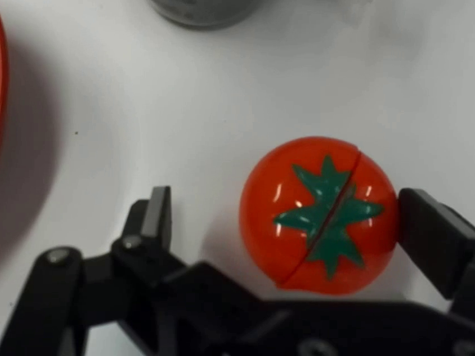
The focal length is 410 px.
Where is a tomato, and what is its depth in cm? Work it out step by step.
Position in the image: (319, 202)
Endpoints: (239, 204), (397, 224)
Size in pixels = √((397 - 239)² + (224 - 204)²) = 159 px
True size ≈ 5.6 cm
Depth = focal length × true size / size in pixels = 410 × 5.6 / 159 = 14.4 cm
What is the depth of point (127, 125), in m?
0.20
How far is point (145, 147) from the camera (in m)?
0.20
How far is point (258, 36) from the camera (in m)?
0.20
